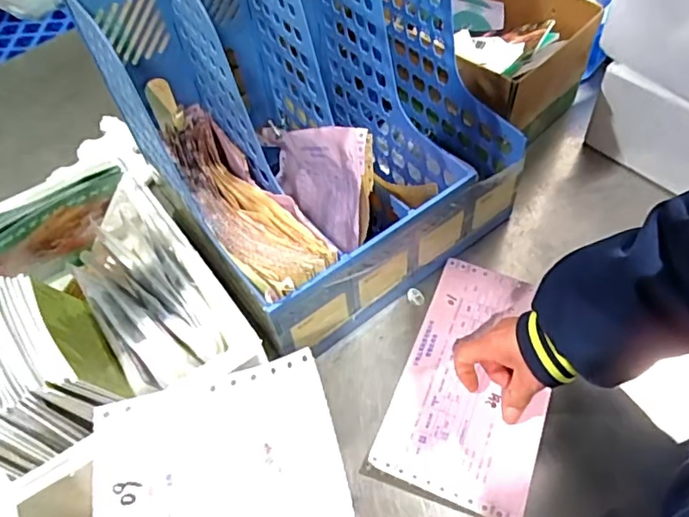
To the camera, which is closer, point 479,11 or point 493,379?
point 493,379

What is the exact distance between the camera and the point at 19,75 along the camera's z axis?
811 mm

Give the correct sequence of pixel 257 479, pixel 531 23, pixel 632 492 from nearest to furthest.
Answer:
pixel 257 479, pixel 632 492, pixel 531 23

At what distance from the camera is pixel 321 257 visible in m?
0.476

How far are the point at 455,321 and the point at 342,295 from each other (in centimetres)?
13.6

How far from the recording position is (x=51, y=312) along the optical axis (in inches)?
17.78

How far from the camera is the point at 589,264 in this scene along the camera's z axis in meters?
0.419

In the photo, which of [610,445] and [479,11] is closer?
[610,445]

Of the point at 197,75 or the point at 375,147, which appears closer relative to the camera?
the point at 197,75

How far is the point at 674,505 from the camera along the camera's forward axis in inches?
15.72

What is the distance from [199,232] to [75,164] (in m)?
0.319

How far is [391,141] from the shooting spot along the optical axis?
2.100 feet

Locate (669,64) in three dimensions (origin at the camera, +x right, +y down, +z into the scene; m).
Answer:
(0.343, -0.205, 0.559)

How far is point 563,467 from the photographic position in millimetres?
500

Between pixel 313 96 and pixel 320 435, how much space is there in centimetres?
33.0

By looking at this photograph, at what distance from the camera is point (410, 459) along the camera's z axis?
0.512 metres

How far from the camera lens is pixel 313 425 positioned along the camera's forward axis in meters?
0.339

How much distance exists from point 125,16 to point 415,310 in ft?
1.313

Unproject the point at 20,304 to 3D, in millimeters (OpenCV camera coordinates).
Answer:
(-243, 34, 439)

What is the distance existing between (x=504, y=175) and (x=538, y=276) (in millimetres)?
125

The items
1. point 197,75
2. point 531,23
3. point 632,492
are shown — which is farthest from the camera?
point 531,23

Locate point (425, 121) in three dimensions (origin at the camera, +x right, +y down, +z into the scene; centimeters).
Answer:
(10.3, -17.6, 70.1)

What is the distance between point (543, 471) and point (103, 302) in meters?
0.413
